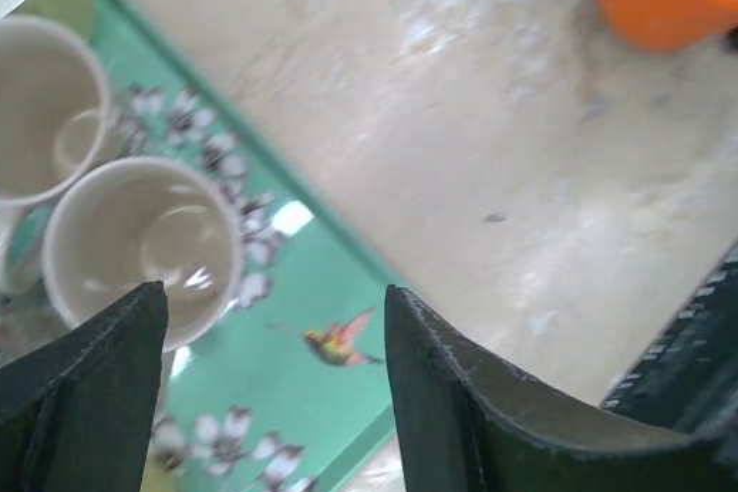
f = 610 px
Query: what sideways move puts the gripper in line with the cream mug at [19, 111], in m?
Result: 0.157 meters to the left, more or less.
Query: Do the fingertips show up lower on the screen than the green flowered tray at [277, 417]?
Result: No.
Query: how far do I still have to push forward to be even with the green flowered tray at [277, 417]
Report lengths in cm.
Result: 8.6 centimeters ahead.
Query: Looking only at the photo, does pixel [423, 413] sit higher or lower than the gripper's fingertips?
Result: In the photo, pixel [423, 413] appears lower than the gripper's fingertips.
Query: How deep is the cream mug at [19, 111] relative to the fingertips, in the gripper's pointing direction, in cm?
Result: 19.1 centimeters along the approach axis.
